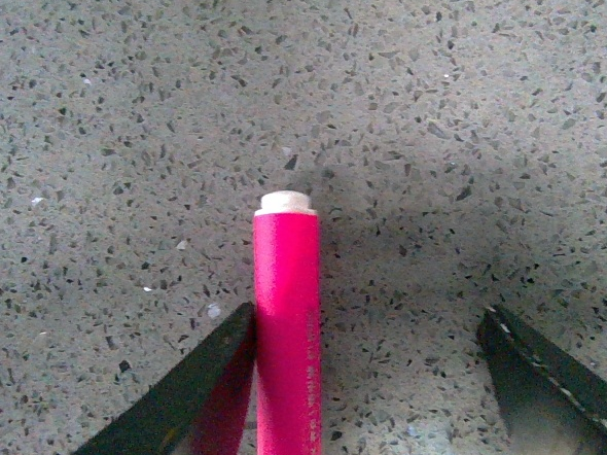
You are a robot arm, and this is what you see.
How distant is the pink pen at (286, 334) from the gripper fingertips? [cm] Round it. 2 centimeters
